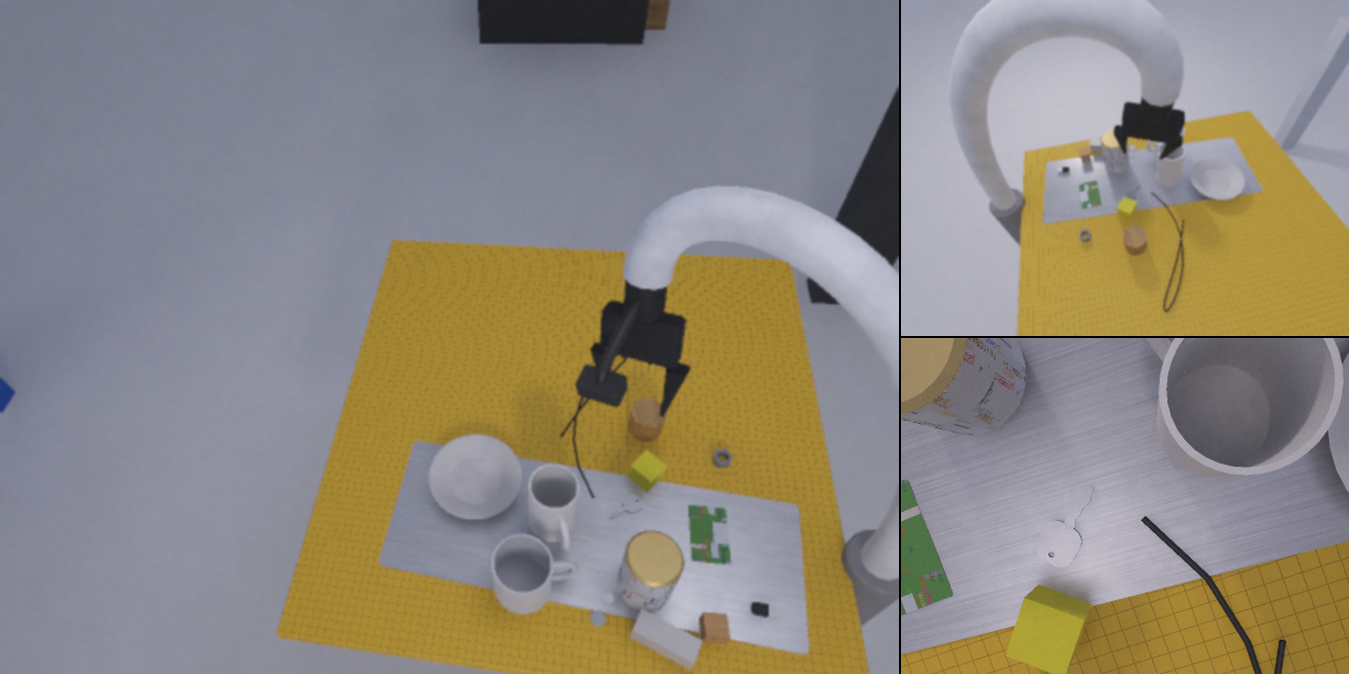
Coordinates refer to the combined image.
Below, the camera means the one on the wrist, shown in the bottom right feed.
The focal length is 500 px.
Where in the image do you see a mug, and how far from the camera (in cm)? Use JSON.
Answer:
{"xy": [1240, 381], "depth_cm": 31.0}

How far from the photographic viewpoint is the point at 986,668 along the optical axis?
0.333 m

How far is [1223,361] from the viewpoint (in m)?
0.301

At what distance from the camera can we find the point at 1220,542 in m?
0.319

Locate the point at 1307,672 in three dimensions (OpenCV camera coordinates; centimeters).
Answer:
(11.4, 10.5, 32.1)

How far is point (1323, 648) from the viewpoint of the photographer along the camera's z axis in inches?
12.60

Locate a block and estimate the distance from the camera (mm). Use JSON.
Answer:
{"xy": [1049, 630], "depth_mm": 289}

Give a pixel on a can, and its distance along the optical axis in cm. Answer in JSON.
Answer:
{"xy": [914, 343], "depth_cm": 21.2}

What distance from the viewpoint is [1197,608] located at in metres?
0.323

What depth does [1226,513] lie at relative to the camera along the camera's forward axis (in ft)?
1.043

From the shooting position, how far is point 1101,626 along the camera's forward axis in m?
0.327

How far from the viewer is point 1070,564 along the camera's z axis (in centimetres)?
32.5
